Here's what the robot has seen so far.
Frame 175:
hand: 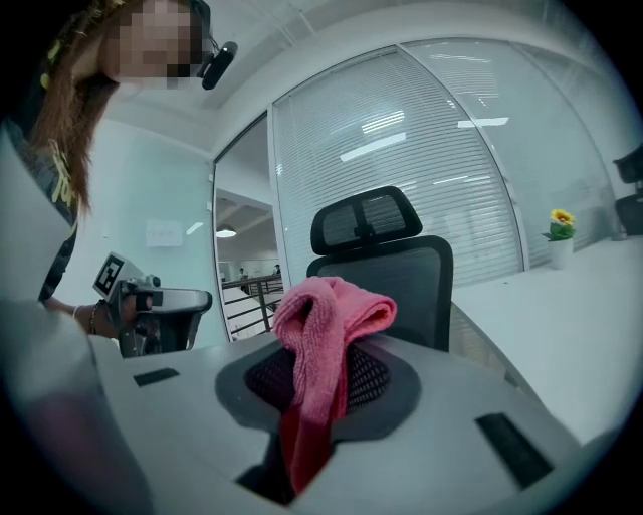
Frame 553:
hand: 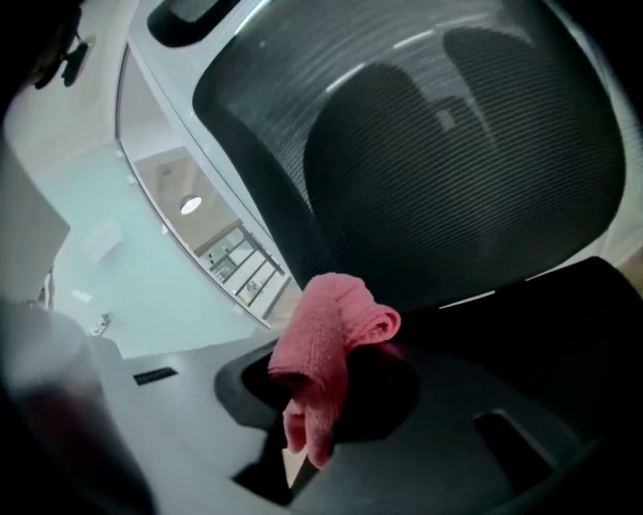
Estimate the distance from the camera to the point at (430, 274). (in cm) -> 13.6
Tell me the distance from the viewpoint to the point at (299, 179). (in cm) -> 15.9
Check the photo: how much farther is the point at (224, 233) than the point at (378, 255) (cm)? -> 137.2
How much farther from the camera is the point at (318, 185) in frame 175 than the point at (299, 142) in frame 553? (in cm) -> 59.4
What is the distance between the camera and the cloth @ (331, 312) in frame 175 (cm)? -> 6.8
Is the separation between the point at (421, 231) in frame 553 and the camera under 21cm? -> yes
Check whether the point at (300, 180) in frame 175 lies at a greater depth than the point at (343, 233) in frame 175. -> yes
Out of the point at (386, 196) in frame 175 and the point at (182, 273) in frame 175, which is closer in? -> point at (386, 196) in frame 175
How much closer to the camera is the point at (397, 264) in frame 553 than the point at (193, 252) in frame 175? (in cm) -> 93.8
